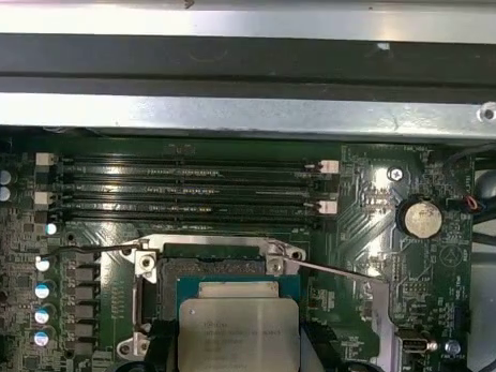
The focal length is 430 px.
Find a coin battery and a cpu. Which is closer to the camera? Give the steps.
Coin battery: pixel (420, 219), depth ~ 22.8 cm
Cpu: pixel (238, 352), depth ~ 14.6 cm
Depths: 14.6 < 22.8
Closer: cpu
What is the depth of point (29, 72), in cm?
8.7
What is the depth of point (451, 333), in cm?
23.5
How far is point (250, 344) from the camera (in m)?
0.146
